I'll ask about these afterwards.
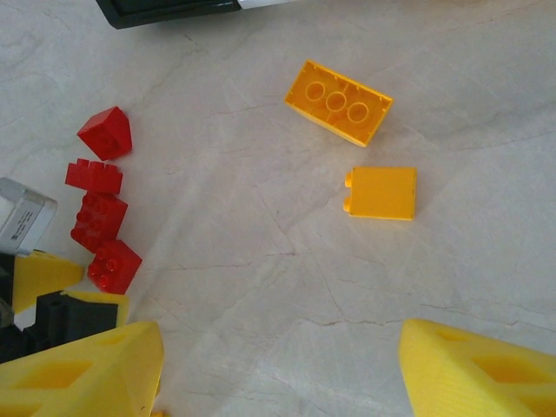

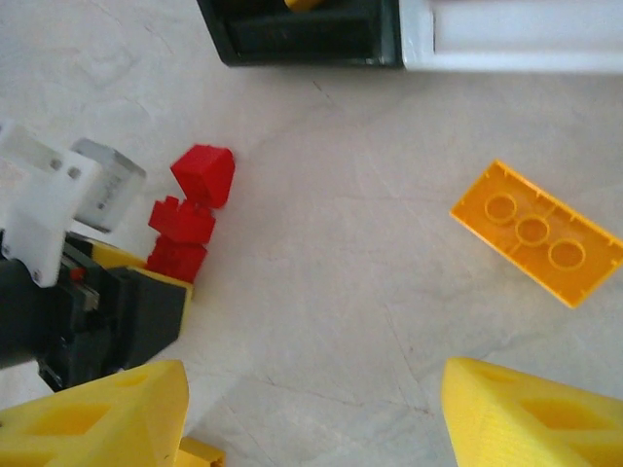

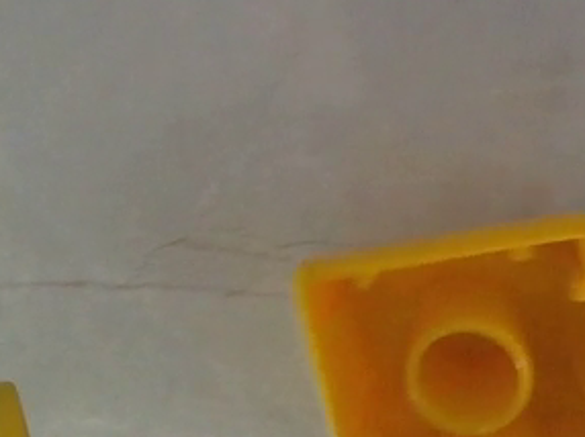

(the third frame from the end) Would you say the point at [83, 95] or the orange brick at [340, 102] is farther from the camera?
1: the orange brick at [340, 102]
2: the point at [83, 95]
2: the point at [83, 95]
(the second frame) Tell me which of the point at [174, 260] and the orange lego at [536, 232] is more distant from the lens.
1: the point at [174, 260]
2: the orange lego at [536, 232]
1: the point at [174, 260]
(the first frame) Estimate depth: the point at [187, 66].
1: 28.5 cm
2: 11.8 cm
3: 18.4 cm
1: 28.5 cm
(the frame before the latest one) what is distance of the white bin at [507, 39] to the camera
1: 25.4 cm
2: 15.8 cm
2: 15.8 cm
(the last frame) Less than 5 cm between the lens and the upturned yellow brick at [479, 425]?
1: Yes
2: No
2: No
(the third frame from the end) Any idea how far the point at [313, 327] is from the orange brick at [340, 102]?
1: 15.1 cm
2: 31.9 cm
1: 15.1 cm
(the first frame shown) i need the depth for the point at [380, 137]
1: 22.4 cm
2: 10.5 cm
1: 22.4 cm
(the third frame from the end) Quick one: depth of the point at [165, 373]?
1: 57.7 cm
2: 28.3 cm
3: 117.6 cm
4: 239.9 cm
2: 28.3 cm
